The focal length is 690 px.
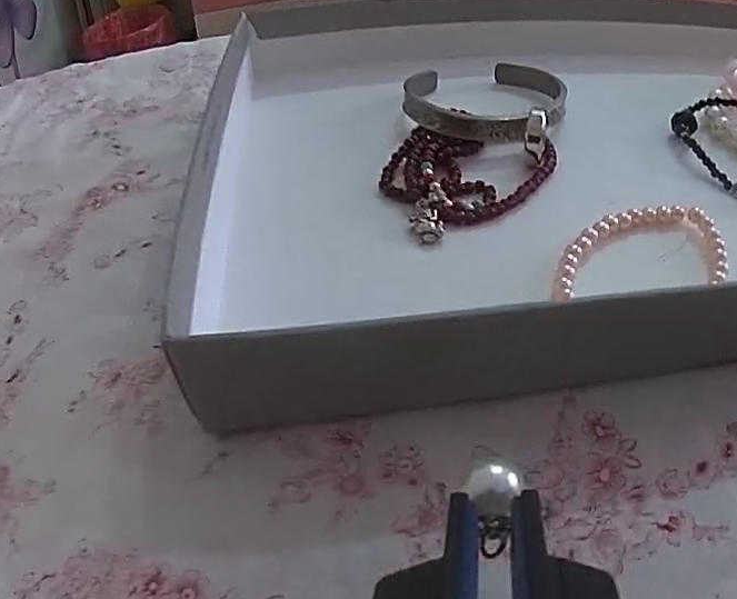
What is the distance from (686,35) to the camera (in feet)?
1.00

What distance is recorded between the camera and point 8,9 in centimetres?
147.4

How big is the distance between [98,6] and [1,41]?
1.950ft

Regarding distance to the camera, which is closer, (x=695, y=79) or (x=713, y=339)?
(x=713, y=339)

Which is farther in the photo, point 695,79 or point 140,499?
point 695,79

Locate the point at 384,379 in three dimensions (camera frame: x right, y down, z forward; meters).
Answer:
(0.004, 0.019, 0.160)

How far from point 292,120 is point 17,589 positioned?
8.14 inches

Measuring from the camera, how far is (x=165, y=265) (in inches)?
8.83

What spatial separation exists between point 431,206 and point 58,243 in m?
0.14

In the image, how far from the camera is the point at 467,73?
299mm

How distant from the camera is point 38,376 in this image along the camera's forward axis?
0.19m

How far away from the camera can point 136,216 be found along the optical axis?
246mm

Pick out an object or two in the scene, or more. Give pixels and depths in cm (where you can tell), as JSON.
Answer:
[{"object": "grey tray", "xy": [497, 366], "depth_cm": 16.0}, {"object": "silver cuff", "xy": [485, 100]}, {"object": "white pearl earring", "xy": [494, 485], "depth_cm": 12.1}, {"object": "pink pearl bracelet", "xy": [639, 255]}]

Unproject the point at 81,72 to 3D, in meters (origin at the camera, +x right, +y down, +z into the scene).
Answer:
(-0.172, -0.132, 0.360)

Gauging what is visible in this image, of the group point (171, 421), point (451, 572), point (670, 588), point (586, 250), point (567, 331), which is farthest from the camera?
point (586, 250)

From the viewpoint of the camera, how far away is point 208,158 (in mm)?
216

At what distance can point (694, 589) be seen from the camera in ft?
0.42
